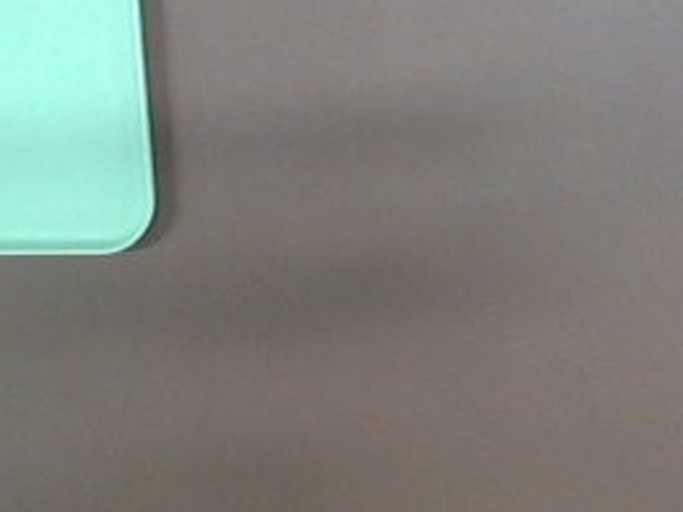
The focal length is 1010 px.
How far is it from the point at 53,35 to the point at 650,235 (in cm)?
37.7

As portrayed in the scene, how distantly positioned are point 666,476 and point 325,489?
21.9cm

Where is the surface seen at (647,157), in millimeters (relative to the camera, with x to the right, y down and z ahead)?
(182, -58, 576)

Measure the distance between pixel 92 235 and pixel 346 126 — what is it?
17.4 centimetres

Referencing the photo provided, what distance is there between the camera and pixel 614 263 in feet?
1.96

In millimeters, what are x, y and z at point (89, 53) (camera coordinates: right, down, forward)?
(-148, -122, 622)

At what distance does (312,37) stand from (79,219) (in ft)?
0.61

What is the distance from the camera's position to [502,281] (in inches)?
24.21

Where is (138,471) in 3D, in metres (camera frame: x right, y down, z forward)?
(-0.128, 0.139, 0.698)

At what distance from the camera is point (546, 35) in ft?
1.87

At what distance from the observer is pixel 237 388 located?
668 mm

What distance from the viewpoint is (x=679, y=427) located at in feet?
2.03

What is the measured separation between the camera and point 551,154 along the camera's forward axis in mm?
587

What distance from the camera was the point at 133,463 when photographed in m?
0.70

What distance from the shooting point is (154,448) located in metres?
0.69

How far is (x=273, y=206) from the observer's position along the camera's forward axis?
2.067 feet

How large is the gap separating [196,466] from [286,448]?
2.44 inches
